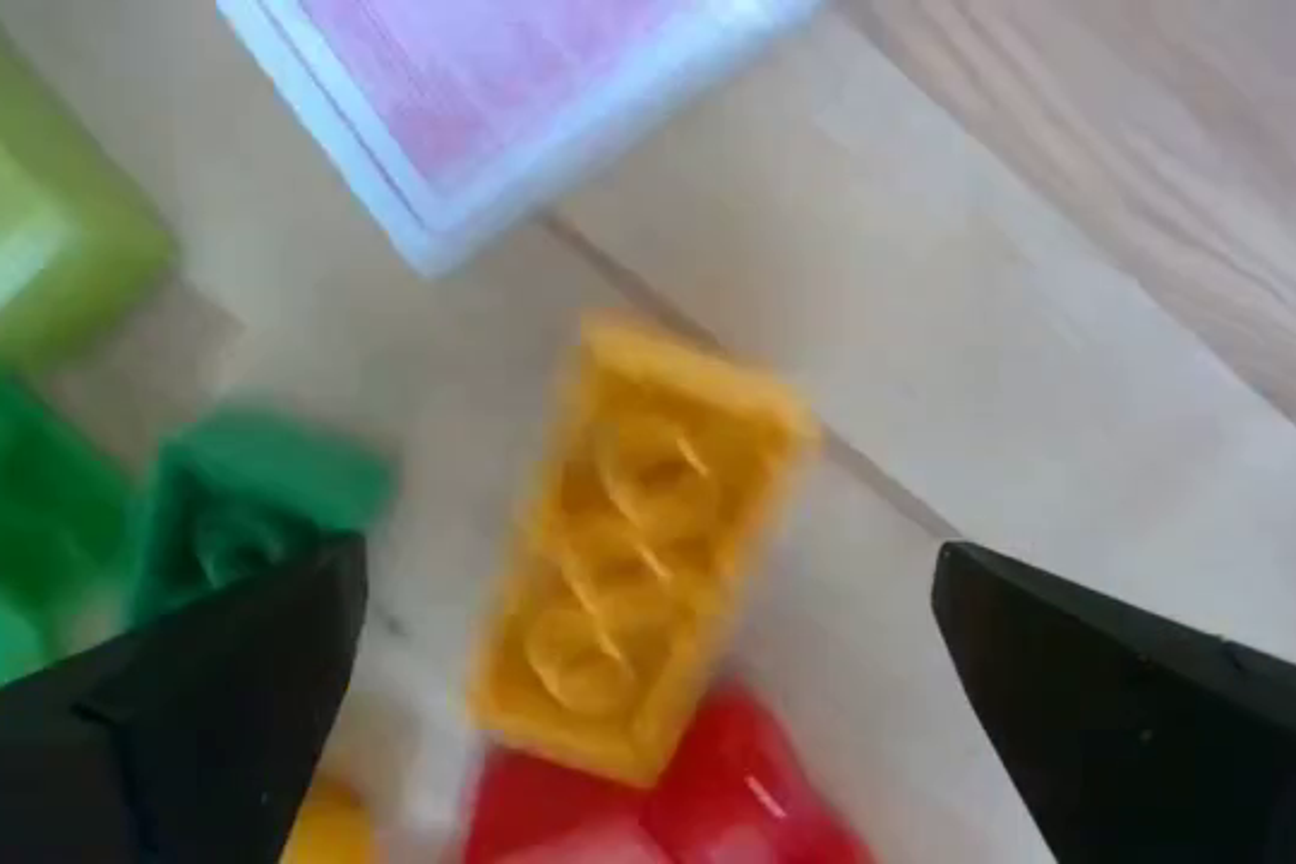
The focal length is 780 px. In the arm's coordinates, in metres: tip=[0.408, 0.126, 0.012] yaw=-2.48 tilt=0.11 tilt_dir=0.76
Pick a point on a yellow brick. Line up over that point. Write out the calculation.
Yellow brick: at (634, 558)
Spot straight below the gripper: (654, 566)
Error right in the image ≈ -0.003 m
Error up in the image ≈ 0.001 m
Image right, in the arm's axes = (cos(yaw), sin(yaw)) = (cos(-2.48), sin(-2.48)) = (-0.789, -0.614)
Image up, in the arm's axes = (-sin(yaw), cos(yaw)) = (0.614, -0.789)
Move = error right * image right + error up * image up = -0.003 * (-0.789, -0.614) + 0.001 * (0.614, -0.789) = (0.003, 0.001) m
Goal = tip + move = (0.408, 0.126) + (0.003, 0.001) = (0.411, 0.127) m
Distance to move = sqrt(0.003^2 + 0.001^2) = 0.003 m
Already lined up (within 0.02 m)? 0.003 < 0.02, so yes
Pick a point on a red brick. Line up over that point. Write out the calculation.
Red brick: at (642, 805)
Spot straight below the gripper: (654, 566)
Error right in the image ≈ 0.000 m
Error up in the image ≈ -0.039 m
Image right, in the arm's axes = (cos(yaw), sin(yaw)) = (cos(-2.48), sin(-2.48)) = (-0.789, -0.614)
Image up, in the arm's axes = (-sin(yaw), cos(yaw)) = (0.614, -0.789)
Move = error right * image right + error up * image up = 0.000 * (-0.789, -0.614) + (-0.039) * (0.614, -0.789) = (-0.024, 0.031) m
Goal = tip + move = (0.408, 0.126) + (-0.024, 0.031) = (0.384, 0.157) m
Distance to move = sqrt((-0.024)^2 + 0.031^2) = 0.039 m
Already lined up (within 0.02 m)? 0.039 >= 0.02, so no
